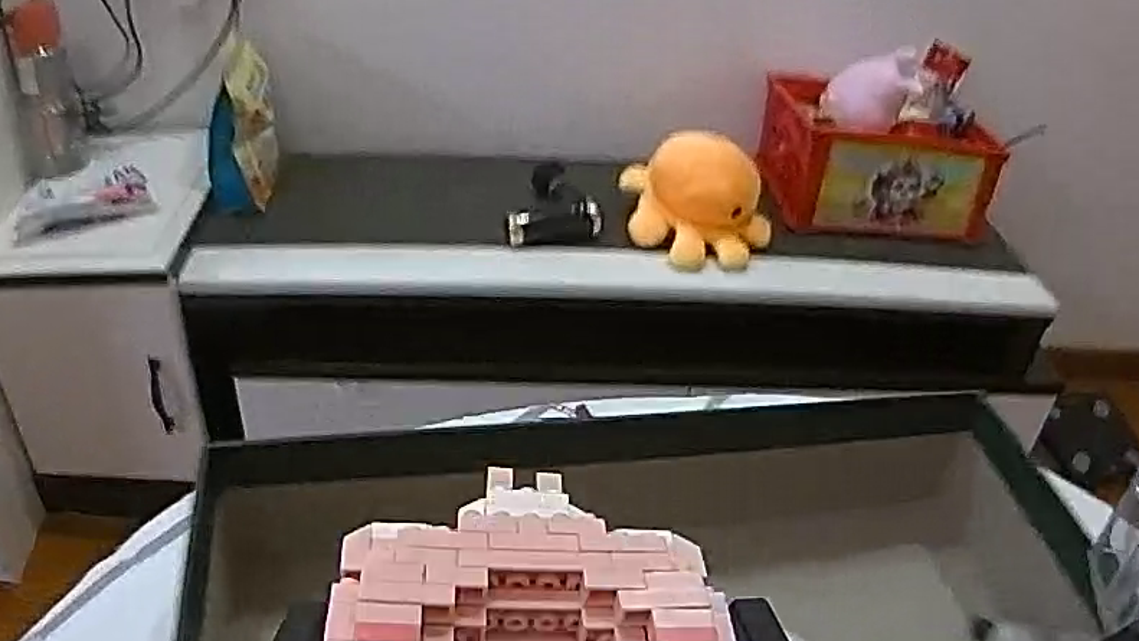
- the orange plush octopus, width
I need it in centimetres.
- Approx. 16.3cm.
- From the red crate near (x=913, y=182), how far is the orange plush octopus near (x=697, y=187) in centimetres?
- Approx. 35.0cm.
